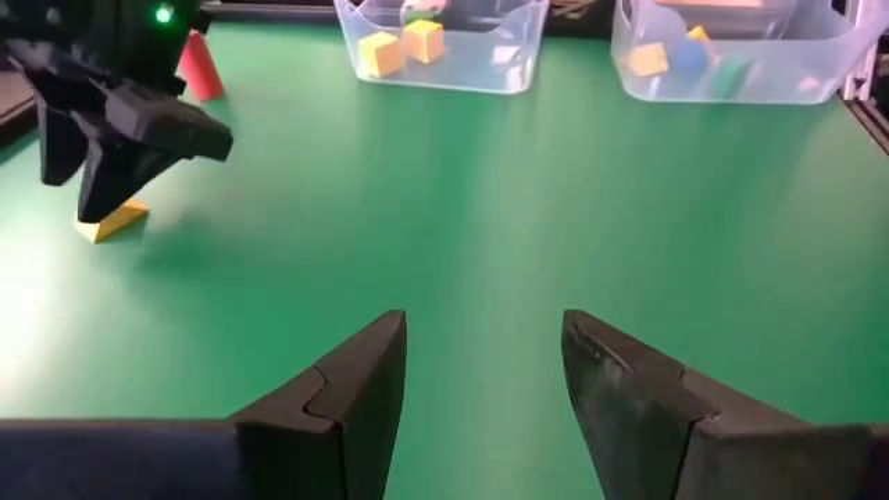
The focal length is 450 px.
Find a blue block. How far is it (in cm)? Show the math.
Position in the image: (689, 57)
Opposite edges: (668, 57), (707, 57)
Size in the image = 707 - 668 = 39 px
True size ~ 3.2 cm
Distance from the camera = focal length * true size / size in the image = 450 * 3.2 / 39 = 36.9 cm
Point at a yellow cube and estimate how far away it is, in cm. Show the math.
Position in the image: (381, 54)
Opposite edges: (374, 35), (388, 74)
Size in the image = sqrt((388 - 374)**2 + (74 - 35)**2) = 41 px
True size ~ 3.6 cm
Distance from the camera = focal length * true size / size in the image = 450 * 3.6 / 41 = 39.5 cm
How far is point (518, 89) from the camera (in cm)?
41.9
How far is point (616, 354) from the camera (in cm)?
8.0
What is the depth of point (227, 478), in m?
0.036
